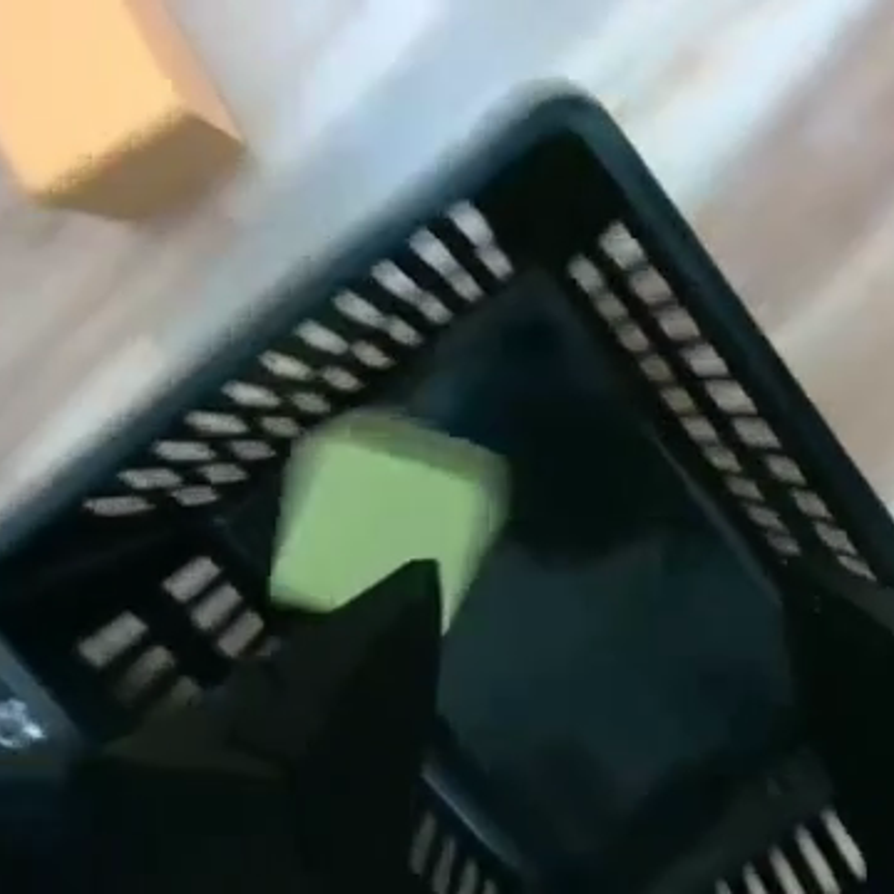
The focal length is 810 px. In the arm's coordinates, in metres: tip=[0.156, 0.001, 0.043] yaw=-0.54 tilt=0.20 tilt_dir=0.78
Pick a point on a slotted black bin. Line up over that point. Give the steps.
Slotted black bin: pixel (552, 373)
Going straight down, the gripper lands at: (574, 510)
Error right in the picture ≈ -0.005 m
Error up in the picture ≈ 0.027 m
Picture right, in the arm's axes = (cos(yaw), sin(yaw)) = (cos(-0.54), sin(-0.54)) = (0.858, -0.514)
Picture up, in the arm's axes = (-sin(yaw), cos(yaw)) = (0.514, 0.858)
Move = error right × picture right + error up × picture up = -0.005 × (0.858, -0.514) + 0.027 × (0.514, 0.858) = (0.010, 0.026) m
Goal = tip + move = (0.156, 0.001) + (0.010, 0.026) = (0.166, 0.027) m
Length of the move = √(0.010² + 0.026²) = 0.028 m
Lined up before the move (within 0.02 m)? 0.028 ≥ 0.02, so no
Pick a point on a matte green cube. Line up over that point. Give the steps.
Matte green cube: pixel (376, 517)
Going straight down, the gripper lands at: (574, 510)
Error right in the picture ≈ -0.035 m
Error up in the picture ≈ 0.007 m
Picture right, in the arm's axes = (cos(yaw), sin(yaw)) = (cos(-0.54), sin(-0.54)) = (0.858, -0.514)
Picture up, in the arm's axes = (-sin(yaw), cos(yaw)) = (0.514, 0.858)
Move = error right × picture right + error up × picture up = -0.035 × (0.858, -0.514) + 0.007 × (0.514, 0.858) = (-0.026, 0.024) m
Goal = tip + move = (0.156, 0.001) + (-0.026, 0.024) = (0.130, 0.025) m
Length of the move = √((-0.026)² + 0.024²) = 0.035 m
Lined up before the move (within 0.02 m)? 0.035 ≥ 0.02, so no
